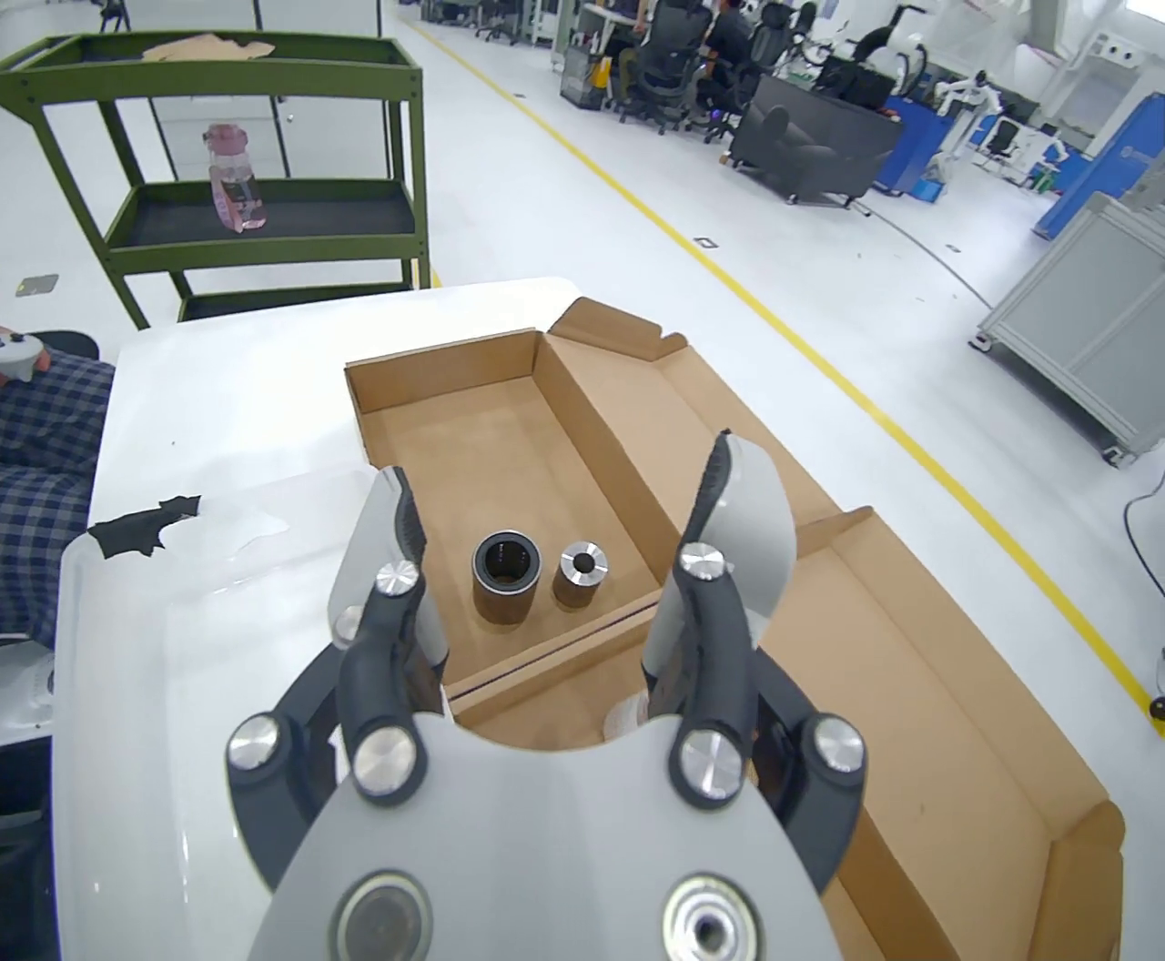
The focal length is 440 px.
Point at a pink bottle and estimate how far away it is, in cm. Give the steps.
Position in the image: (235, 186)
Edge pixels: (210, 182), (253, 172)
Apparent size = √((253 − 210)² + (182 − 172)²) = 44 px
True size ≈ 9.2 cm
Depth = focal length × true size / apparent size = 440 × 9.2 / 44 = 92.0 cm
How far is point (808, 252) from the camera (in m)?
2.366
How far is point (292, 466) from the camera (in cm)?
41.9
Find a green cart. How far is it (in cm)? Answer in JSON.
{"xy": [261, 251], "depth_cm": 87.6}
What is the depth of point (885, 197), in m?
3.334
